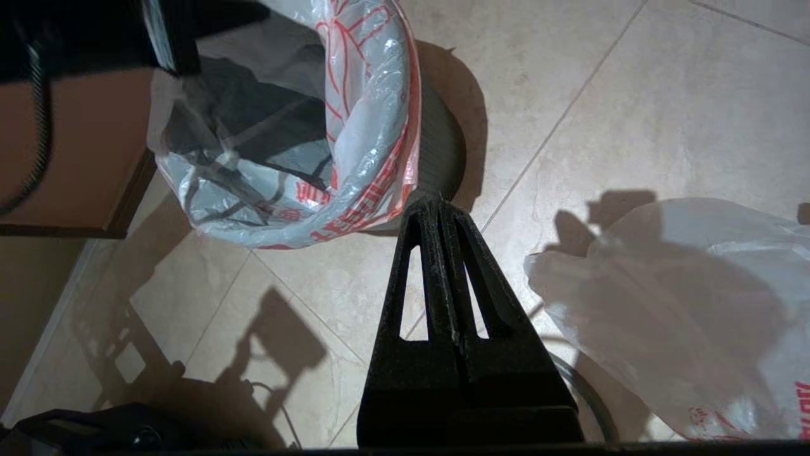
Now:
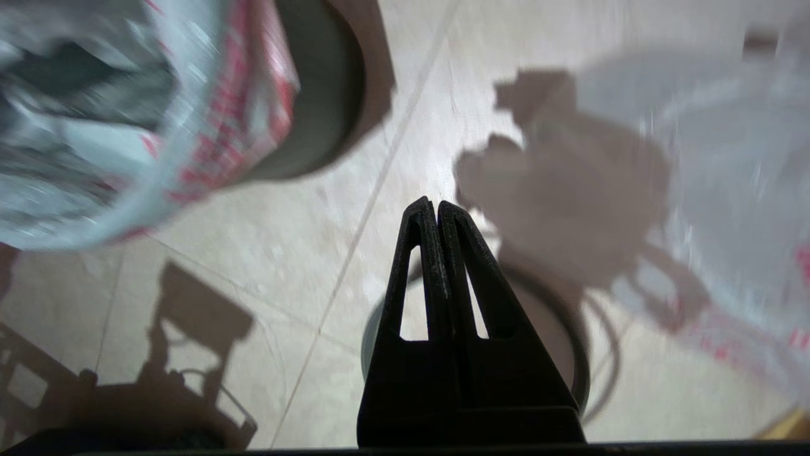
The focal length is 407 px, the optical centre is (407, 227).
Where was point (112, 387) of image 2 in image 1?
[193, 382]
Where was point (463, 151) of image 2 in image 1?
[536, 251]
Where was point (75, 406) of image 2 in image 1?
[159, 390]
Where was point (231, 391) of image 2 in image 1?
[288, 411]
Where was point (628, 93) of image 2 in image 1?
[680, 233]
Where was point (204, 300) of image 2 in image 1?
[290, 326]
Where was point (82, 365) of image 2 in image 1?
[177, 356]
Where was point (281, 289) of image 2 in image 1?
[357, 332]
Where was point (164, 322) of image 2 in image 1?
[253, 336]
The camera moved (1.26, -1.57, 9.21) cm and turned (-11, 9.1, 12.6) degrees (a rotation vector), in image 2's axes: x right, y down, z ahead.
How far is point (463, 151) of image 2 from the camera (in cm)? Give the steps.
Same point in image 1: (536, 251)
Lens distortion: small
With the camera's turn undone = (536, 251) rotated by (11, -9.1, -12.6) degrees = (463, 152)
Shift in y = 152 - 151 = 1 px, too small to triangulate
Estimated depth: about 43.0 cm
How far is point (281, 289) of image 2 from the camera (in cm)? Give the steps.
Same point in image 1: (357, 332)
Lens distortion: small
With the camera's turn undone = (357, 332) rotated by (11, -9.1, -12.6) degrees = (308, 269)
Shift in x = 308 - 281 = 27 px
Pixels from centre = 308 - 407 = -99 px
Depth = (focal length * move right - pixels from centre * move ahead) / shift = (407 * 1.26 - (-99) * 9.21) / 27 = (512.82 - (-911.79)) / 27 = 1424.61 / 27 = 52.8 cm
